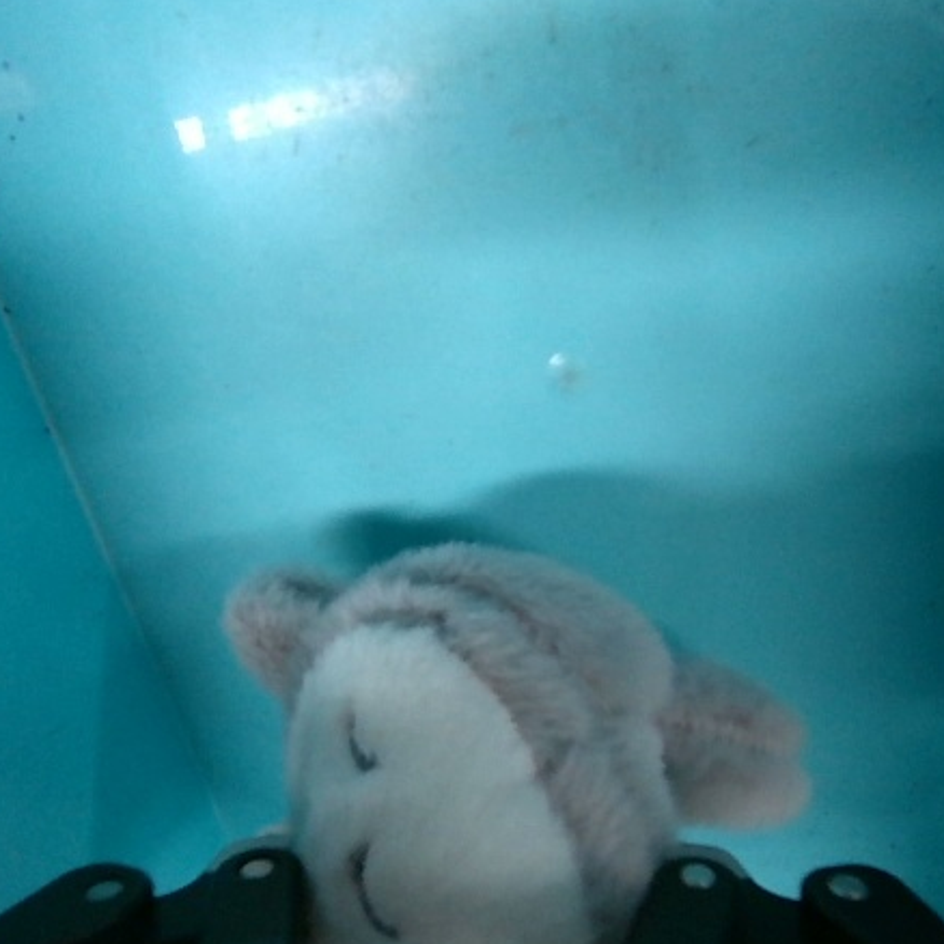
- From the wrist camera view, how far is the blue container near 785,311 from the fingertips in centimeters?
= 11.5
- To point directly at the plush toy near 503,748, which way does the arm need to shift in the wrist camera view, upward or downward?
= up
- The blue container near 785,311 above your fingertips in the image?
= yes
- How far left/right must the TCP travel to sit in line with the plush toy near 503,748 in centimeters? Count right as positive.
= 0.7
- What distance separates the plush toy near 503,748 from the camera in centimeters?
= 11.4
